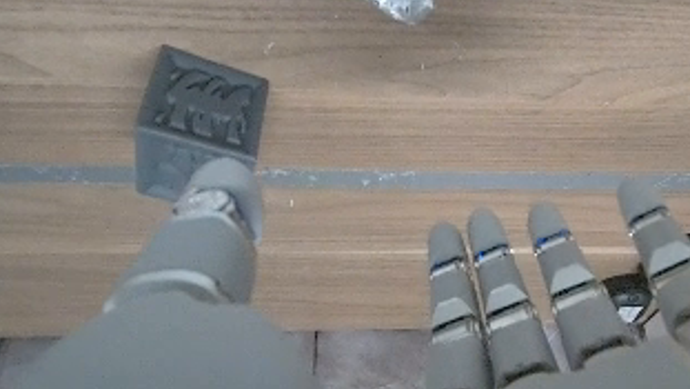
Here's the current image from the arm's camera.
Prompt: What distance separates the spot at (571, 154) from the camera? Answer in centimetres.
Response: 33.4 cm

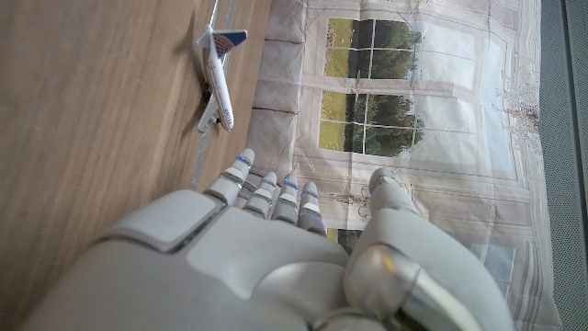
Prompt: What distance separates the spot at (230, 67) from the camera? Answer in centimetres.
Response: 30.6 cm

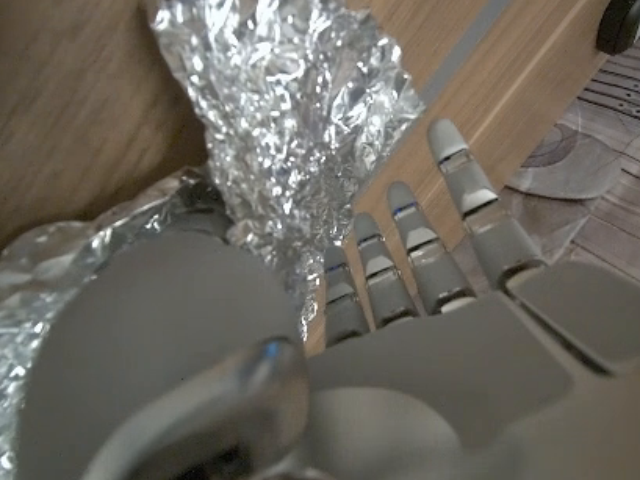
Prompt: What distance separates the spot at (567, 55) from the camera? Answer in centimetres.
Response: 31.3 cm

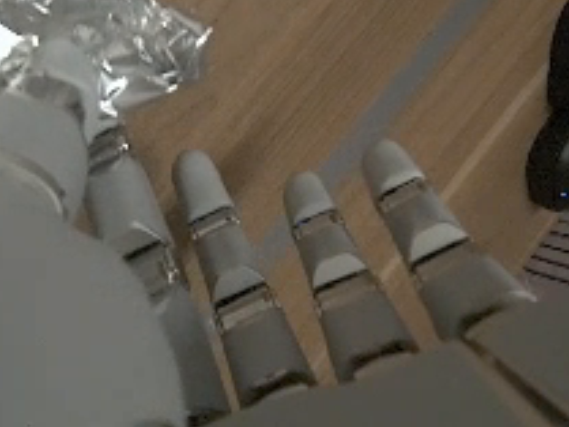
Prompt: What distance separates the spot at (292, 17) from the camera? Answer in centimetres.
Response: 24.5 cm

